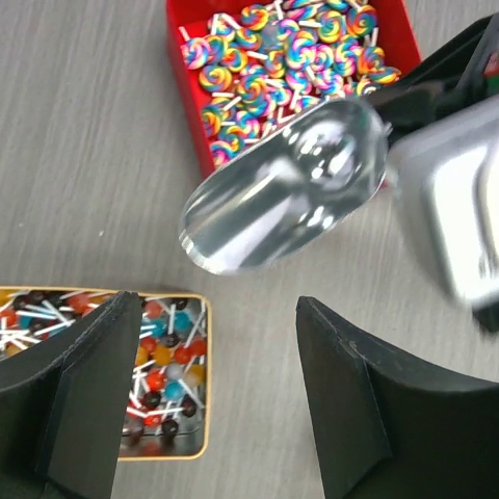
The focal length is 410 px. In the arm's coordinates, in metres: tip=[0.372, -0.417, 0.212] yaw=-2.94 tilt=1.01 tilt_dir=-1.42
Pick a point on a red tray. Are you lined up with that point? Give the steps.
Red tray: at (190, 15)
Spot straight below the gripper: (200, 302)
Offset right in the image ≈ -0.011 m
Offset up in the image ≈ 0.238 m
Image right, in the arm's axes = (cos(yaw), sin(yaw)) = (cos(-2.94), sin(-2.94)) = (-0.980, -0.200)
Image up, in the arm's axes = (-sin(yaw), cos(yaw)) = (0.200, -0.980)
Move = offset right × image right + offset up × image up = -0.011 × (-0.980, -0.200) + 0.238 × (0.200, -0.980) = (0.058, -0.231) m
New position = tip + move = (0.372, -0.417) + (0.058, -0.231) = (0.430, -0.648) m
Distance to move = √(0.058² + (-0.231)²) = 0.238 m
Lined up (within 0.02 m)? 0.238 ≥ 0.02, so no
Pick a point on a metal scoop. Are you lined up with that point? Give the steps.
Metal scoop: at (232, 212)
Spot straight below the gripper: (200, 302)
Offset right in the image ≈ 0.011 m
Offset up in the image ≈ 0.042 m
Image right, in the arm's axes = (cos(yaw), sin(yaw)) = (cos(-2.94), sin(-2.94)) = (-0.980, -0.200)
Image up, in the arm's axes = (-sin(yaw), cos(yaw)) = (0.200, -0.980)
Move = offset right × image right + offset up × image up = 0.011 × (-0.980, -0.200) + 0.042 × (0.200, -0.980) = (-0.002, -0.043) m
New position = tip + move = (0.372, -0.417) + (-0.002, -0.043) = (0.370, -0.460) m
Distance to move = √((-0.002)² + (-0.043)²) = 0.043 m
Lined up (within 0.02 m)? 0.043 ≥ 0.02, so no
